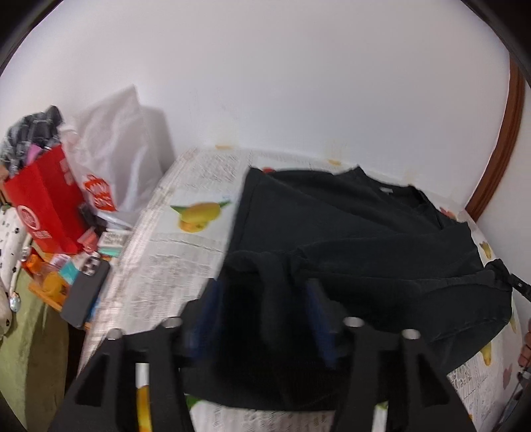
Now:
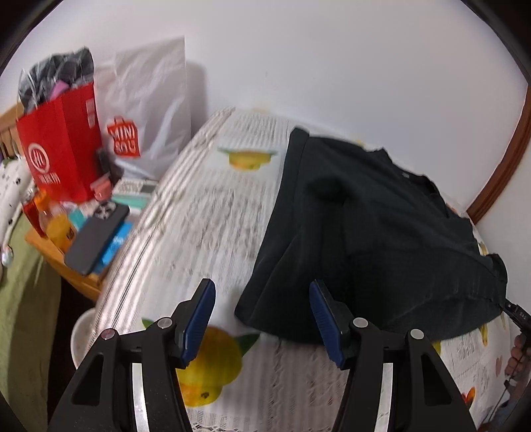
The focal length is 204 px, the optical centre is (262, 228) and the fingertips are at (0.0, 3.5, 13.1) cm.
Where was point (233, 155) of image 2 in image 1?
[184, 212]
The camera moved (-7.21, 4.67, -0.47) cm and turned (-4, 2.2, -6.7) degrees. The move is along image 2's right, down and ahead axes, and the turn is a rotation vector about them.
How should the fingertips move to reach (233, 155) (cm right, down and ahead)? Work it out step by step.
Same point in image 1: (184, 212)
Lens distortion: small
Without the rotation = (184, 212) rotated by (4, -2.2, 6.7) degrees = (177, 188)
Parallax in x = 177 - 233 = -56 px
Pixels from centre = 177 - 262 = -85 px
Depth = (focal length * move right - pixels from centre * move ahead) / parallax = (204 * (-7.21) - (-85) * (-0.47)) / (-56) = (-1470.84 - 39.95) / (-56) = -1510.79 / (-56) = 27.0 cm
Right of the camera: about -4.0 cm
Down from the camera: about -10.3 cm
Offset = (right, down, depth) - fingertips = (-4.0, -10.3, 27.0) - (0.0, 3.5, 13.1) = (-4.0, -13.8, 13.9) cm
If I closed now, would that point be between the fingertips? no
